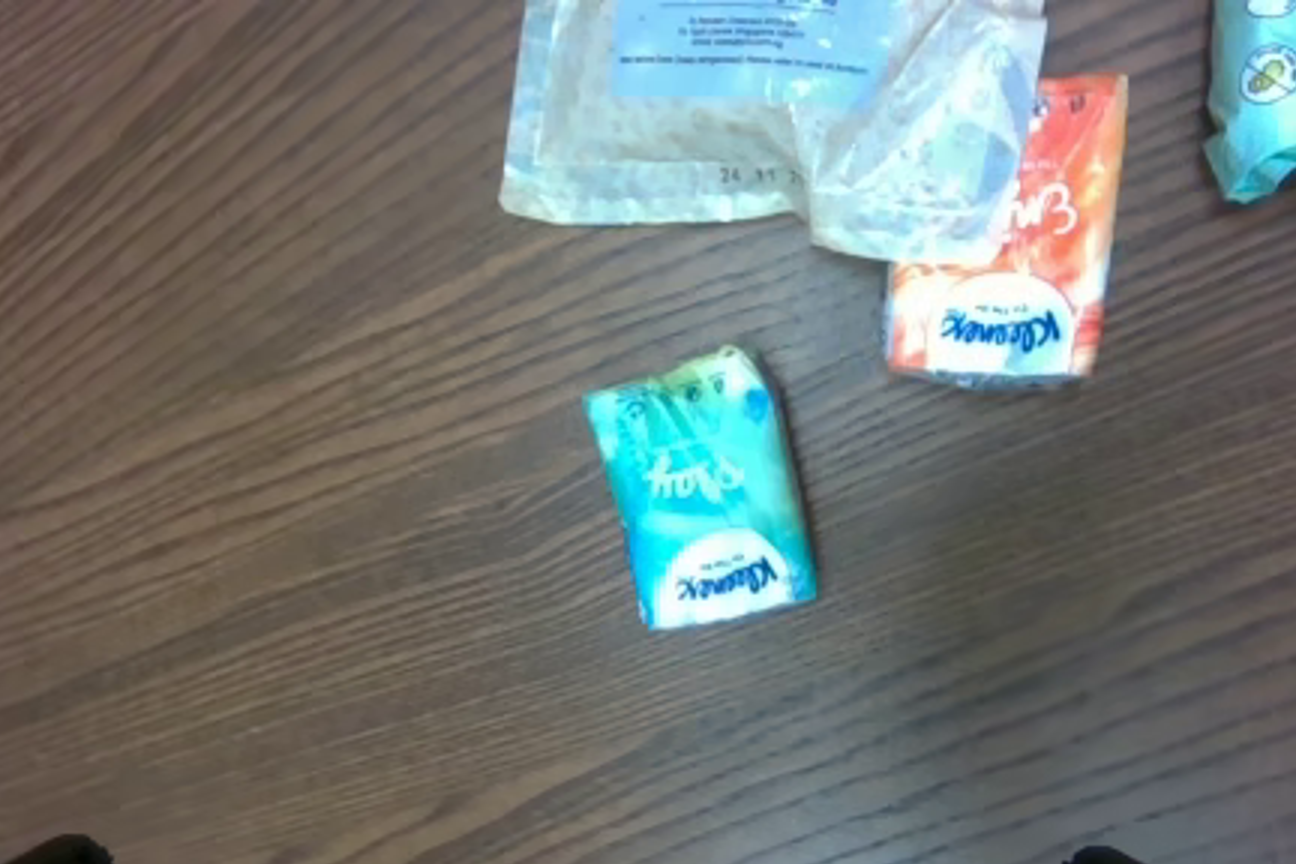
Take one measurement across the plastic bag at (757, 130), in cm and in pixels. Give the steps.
Physical span ≈ 14.7 cm
Edges: (511, 130), (1024, 130)
Apparent span = 1024 − 511 = 513 px
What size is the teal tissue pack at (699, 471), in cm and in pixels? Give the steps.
Physical span ≈ 7.1 cm
Edges: (673, 374), (739, 617)
Apparent span = √((739 − 673)² + (617 − 374)²) = 252 px
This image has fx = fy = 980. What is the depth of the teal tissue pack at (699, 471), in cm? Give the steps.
Distance from the camera = focal length × physical span ÷ apparent span = 980 × 7.1 ÷ 252 = 27.6 cm
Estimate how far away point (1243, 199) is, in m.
0.24
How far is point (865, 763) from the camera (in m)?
0.30
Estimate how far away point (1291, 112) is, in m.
0.22
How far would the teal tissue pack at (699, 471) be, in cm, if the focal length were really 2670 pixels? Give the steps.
Distance from the camera = focal length × physical span ÷ apparent span = 2670 × 7.1 ÷ 252 = 75.2 cm
